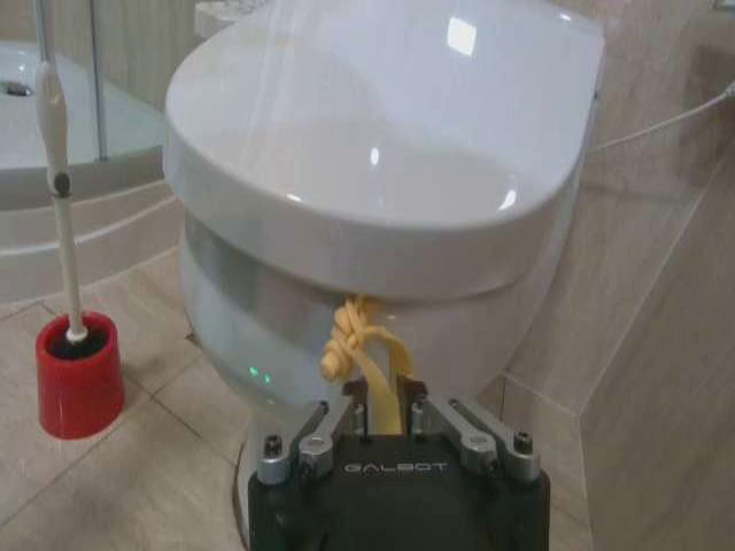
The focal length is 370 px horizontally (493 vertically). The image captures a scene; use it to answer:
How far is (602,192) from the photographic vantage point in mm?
711

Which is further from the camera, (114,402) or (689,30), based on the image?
(689,30)

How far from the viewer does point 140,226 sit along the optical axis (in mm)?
820

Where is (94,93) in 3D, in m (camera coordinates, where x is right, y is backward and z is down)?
(-0.570, -0.752, -0.286)

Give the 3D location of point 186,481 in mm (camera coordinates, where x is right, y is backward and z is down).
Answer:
(-245, -483, 200)

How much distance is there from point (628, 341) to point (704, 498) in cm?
32.7

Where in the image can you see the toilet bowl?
(230, 309)

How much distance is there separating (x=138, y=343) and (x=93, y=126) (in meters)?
0.393

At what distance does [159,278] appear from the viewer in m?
0.726

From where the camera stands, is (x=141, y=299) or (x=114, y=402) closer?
(x=114, y=402)

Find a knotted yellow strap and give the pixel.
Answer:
[362,339]

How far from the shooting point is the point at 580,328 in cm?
76.5

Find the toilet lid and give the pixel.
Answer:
(380, 126)

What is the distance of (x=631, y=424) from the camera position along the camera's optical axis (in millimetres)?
621

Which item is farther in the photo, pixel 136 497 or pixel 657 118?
pixel 657 118

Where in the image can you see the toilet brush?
(57, 195)

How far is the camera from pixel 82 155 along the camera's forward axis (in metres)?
0.735

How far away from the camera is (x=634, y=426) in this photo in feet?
2.012

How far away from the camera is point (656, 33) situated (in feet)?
2.144

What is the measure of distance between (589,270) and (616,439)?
0.243 metres

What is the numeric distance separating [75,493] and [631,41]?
99.9 cm
